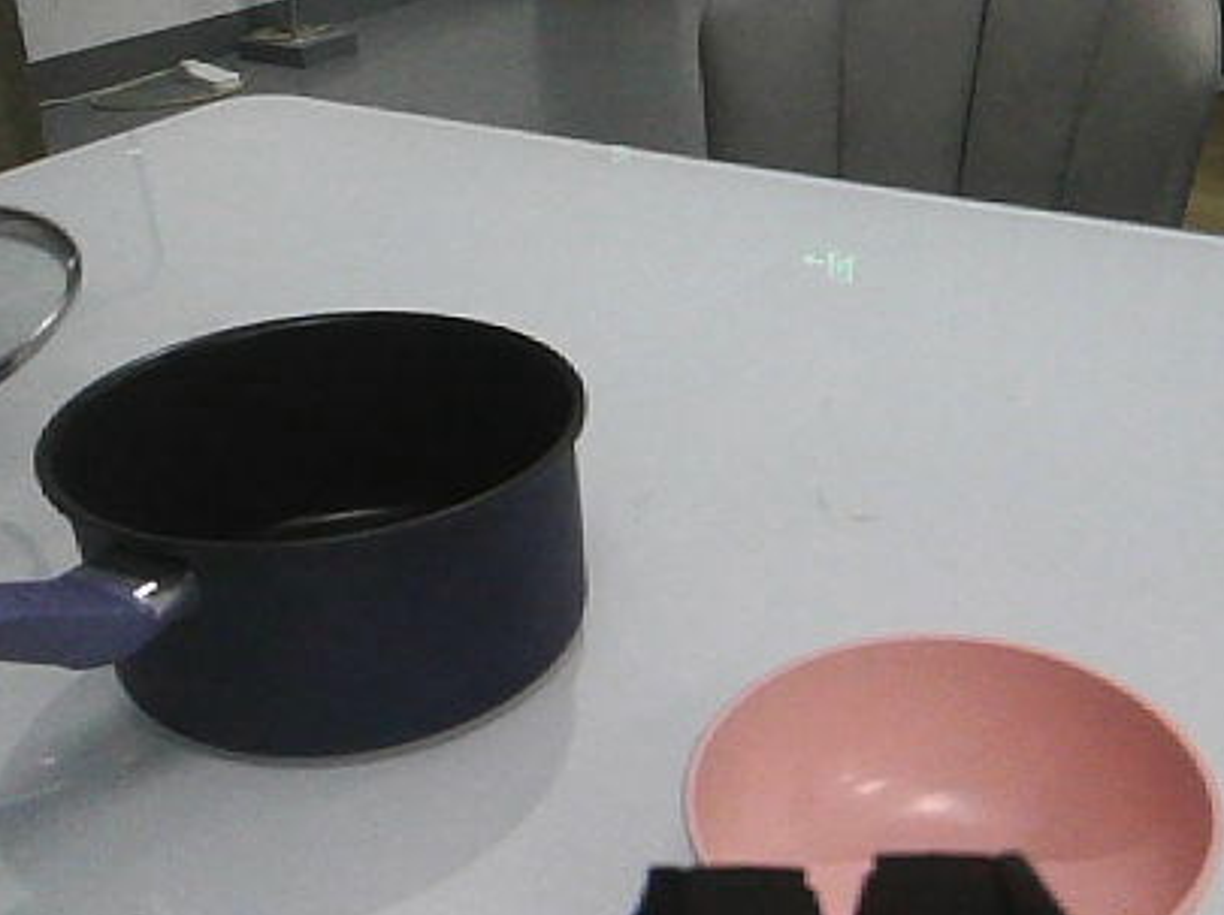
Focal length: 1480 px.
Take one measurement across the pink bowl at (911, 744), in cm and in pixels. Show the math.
Actual size ≈ 13.3 cm
Edges: (687, 777), (1220, 826)
Size in the image = √((1220 - 687)² + (826 - 777)²) = 535 px
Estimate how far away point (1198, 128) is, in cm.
122.1
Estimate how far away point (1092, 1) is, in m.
1.30
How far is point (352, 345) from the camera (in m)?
0.56
